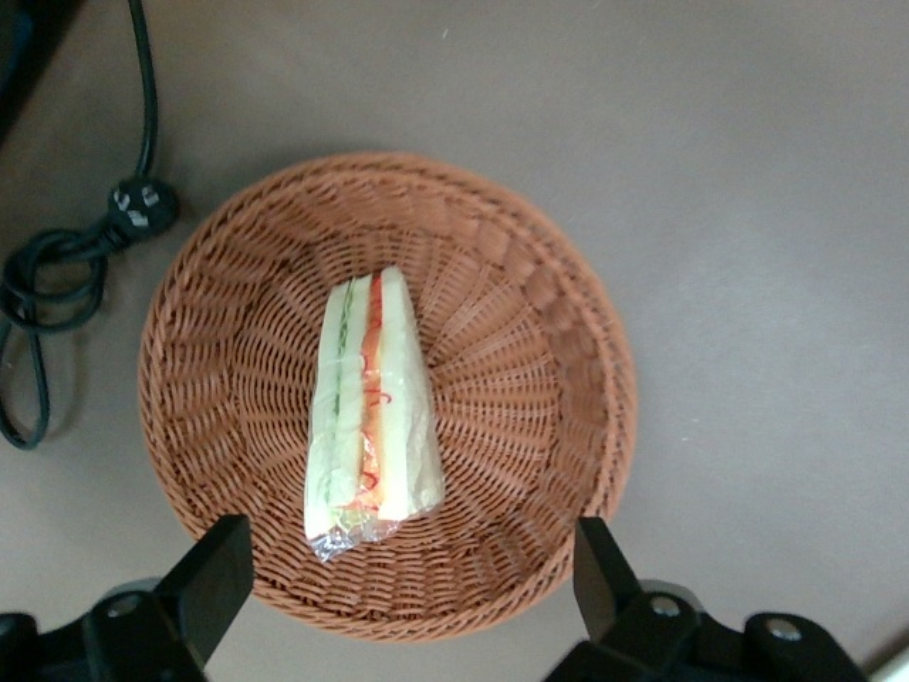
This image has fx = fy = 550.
The fingertips would draw even with the basket at column 554, row 327 after a forward move of 6.9 in.
In the wrist camera image, pointing straight at the basket at column 554, row 327 requires the gripper to move up.
Relative to the gripper, the basket at column 554, row 327 is on the right.
